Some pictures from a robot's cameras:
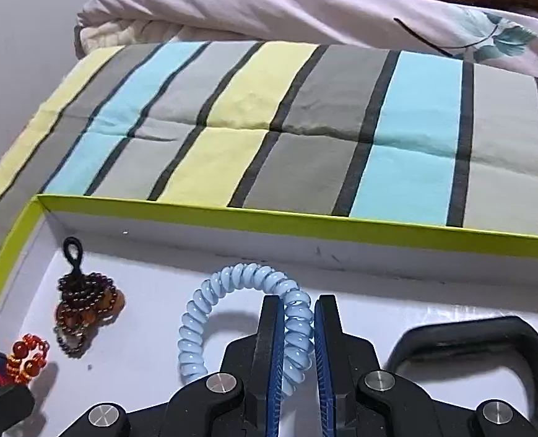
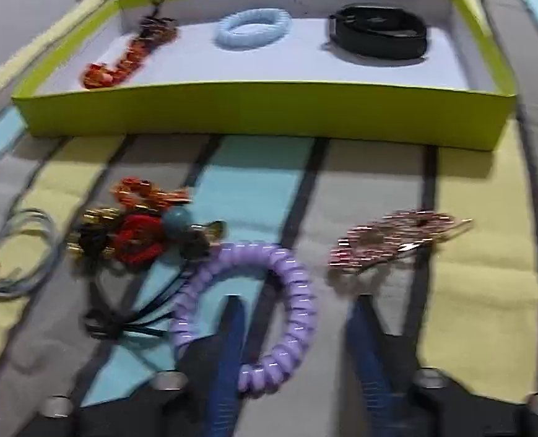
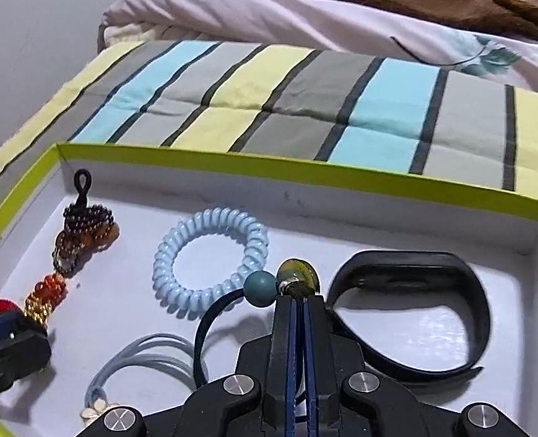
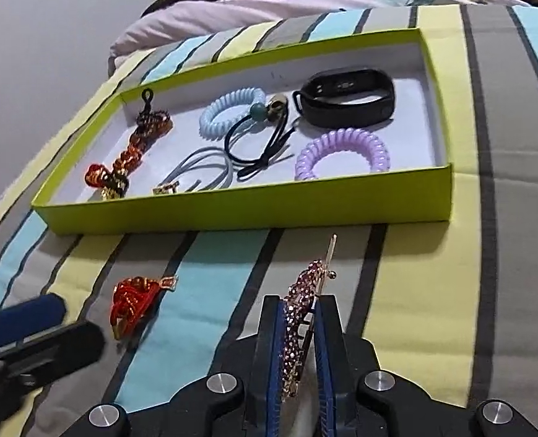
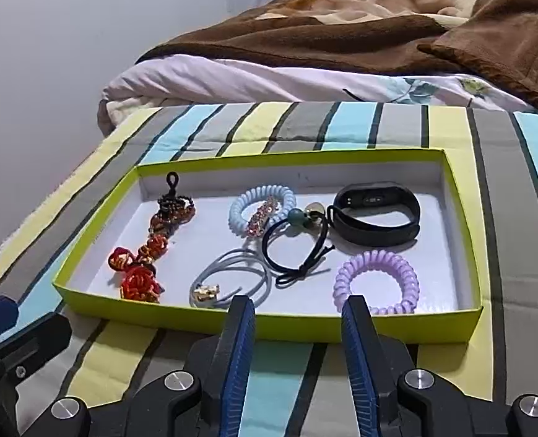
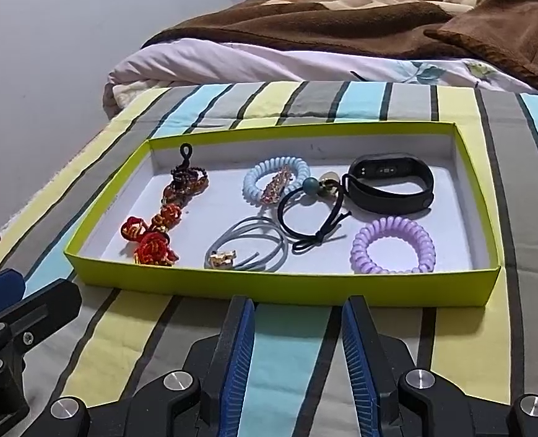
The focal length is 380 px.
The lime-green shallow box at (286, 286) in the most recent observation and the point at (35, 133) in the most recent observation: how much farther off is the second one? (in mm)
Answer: From the viewpoint, the point at (35, 133) in the most recent observation is farther than the lime-green shallow box at (286, 286) in the most recent observation by approximately 967 mm.
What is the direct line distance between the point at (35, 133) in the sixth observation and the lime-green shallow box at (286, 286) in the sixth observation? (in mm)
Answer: The real-world distance between the point at (35, 133) in the sixth observation and the lime-green shallow box at (286, 286) in the sixth observation is approximately 1338 mm.
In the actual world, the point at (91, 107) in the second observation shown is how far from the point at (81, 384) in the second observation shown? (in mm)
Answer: The distance separating the point at (91, 107) in the second observation shown and the point at (81, 384) in the second observation shown is roughly 139 mm.
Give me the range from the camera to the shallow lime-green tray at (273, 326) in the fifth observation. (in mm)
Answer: The shallow lime-green tray at (273, 326) in the fifth observation has a depth from the camera of 203 mm.
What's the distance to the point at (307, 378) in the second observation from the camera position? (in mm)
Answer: From the lens, the point at (307, 378) in the second observation is about 113 mm away.
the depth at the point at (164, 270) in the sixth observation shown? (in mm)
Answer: The distance from the camera to the point at (164, 270) in the sixth observation shown comes out to 219 mm.
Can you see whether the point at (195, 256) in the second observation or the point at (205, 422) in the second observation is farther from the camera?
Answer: Between the point at (195, 256) in the second observation and the point at (205, 422) in the second observation, the more distant from the lens is the point at (195, 256) in the second observation.
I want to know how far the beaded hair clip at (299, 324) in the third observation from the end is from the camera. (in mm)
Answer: The depth at the beaded hair clip at (299, 324) in the third observation from the end is 132 mm.
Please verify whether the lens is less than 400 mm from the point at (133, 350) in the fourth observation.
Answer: yes
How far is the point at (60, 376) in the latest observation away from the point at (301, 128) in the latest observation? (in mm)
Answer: The point at (301, 128) in the latest observation lies at a distance from the point at (60, 376) in the latest observation of about 261 mm.
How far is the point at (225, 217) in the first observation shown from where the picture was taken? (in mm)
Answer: From where the picture was taken, the point at (225, 217) in the first observation shown is about 148 mm away.
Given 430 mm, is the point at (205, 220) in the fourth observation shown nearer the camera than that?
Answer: yes
